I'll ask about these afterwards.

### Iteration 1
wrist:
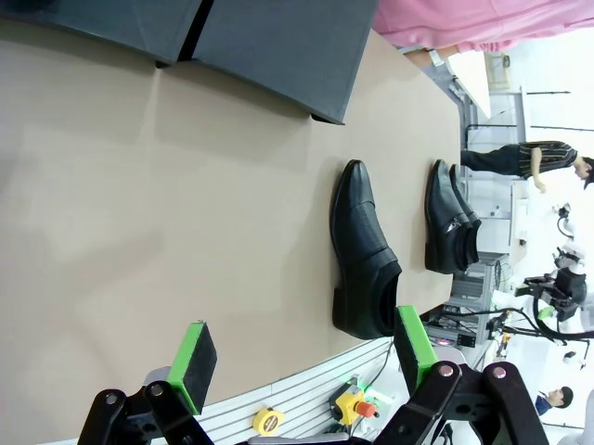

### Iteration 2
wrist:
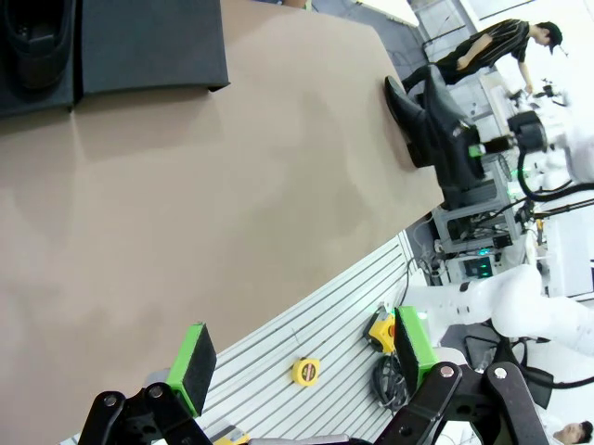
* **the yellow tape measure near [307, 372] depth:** 68 cm.
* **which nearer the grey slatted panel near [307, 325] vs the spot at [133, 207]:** The spot at [133, 207].
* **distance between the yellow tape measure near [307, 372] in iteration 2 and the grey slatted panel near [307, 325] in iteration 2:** 11 cm.
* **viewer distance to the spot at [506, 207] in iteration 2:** 204 cm.
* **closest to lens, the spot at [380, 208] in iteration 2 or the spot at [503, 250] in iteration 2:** The spot at [380, 208] in iteration 2.
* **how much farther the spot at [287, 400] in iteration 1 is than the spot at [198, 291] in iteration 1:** 32 cm.
